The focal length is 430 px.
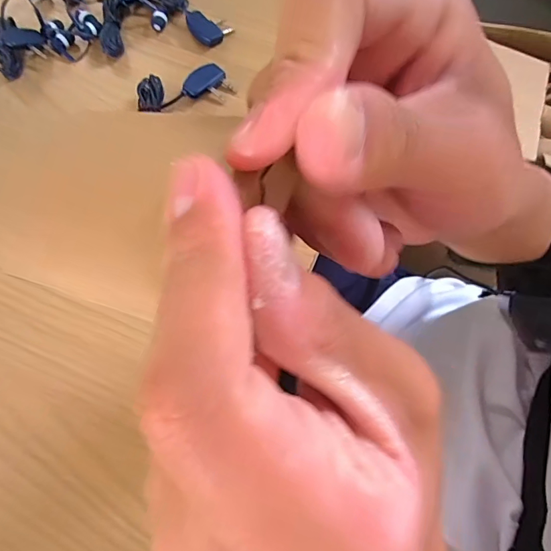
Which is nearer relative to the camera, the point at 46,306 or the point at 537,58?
the point at 46,306

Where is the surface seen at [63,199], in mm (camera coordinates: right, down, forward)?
(-150, -54, 293)

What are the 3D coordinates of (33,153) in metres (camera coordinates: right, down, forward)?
(-0.179, -0.091, 0.302)

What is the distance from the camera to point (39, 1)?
34.0 cm

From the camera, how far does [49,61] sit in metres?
0.322

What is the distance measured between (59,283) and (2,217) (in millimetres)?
64

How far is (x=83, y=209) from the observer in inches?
11.52

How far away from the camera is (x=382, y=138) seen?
92 mm

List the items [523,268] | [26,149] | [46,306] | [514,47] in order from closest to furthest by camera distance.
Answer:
[523,268], [46,306], [26,149], [514,47]

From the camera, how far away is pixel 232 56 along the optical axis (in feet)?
1.073

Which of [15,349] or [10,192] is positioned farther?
[10,192]

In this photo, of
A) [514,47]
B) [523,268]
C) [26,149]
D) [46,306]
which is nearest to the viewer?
[523,268]

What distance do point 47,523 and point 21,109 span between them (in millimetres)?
278

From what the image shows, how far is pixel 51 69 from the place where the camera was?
32.0 cm

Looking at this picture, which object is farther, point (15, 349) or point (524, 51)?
point (524, 51)

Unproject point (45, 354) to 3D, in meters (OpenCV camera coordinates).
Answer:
(-0.139, 0.046, 0.260)

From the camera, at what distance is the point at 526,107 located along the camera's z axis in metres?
0.706

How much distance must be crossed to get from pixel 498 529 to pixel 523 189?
232 mm

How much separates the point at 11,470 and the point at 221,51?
12.44 inches

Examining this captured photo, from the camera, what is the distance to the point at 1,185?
291mm

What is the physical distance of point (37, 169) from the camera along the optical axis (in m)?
0.298

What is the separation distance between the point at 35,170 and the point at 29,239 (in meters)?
0.056

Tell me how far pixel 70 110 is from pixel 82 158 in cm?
4.4
